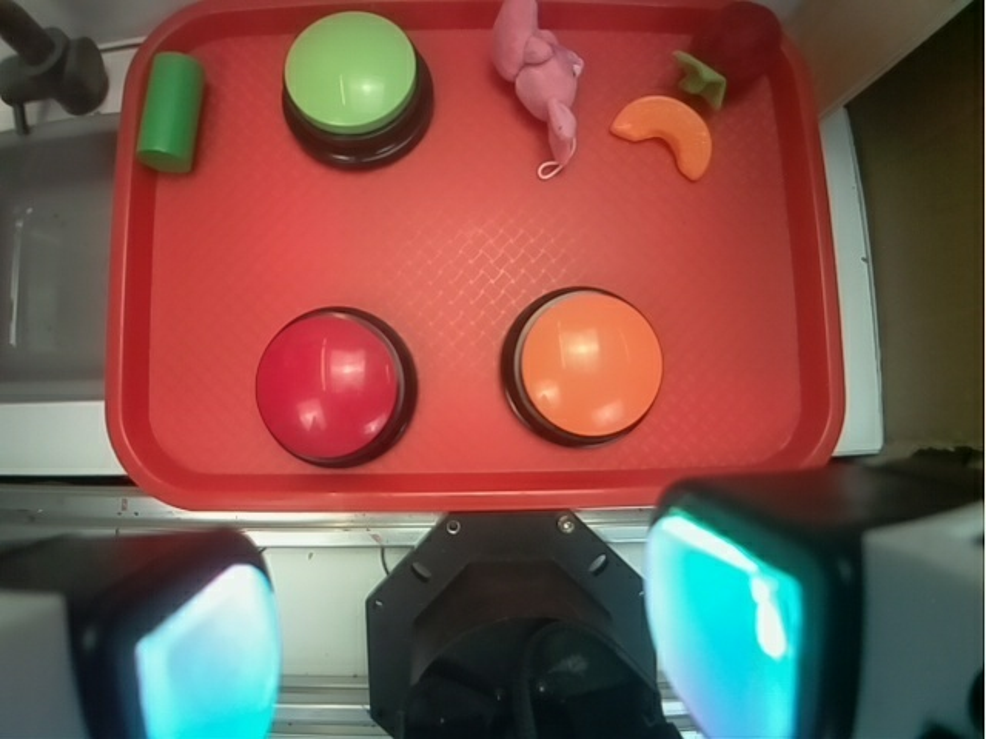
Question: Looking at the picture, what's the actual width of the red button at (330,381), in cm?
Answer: About 7 cm.

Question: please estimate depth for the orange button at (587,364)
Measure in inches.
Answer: About 10 in.

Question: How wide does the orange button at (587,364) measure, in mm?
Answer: About 70 mm.

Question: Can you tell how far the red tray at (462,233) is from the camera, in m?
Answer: About 0.29 m.

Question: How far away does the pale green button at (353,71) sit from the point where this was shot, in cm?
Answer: About 26 cm.

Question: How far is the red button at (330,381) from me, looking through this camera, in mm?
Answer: About 243 mm.

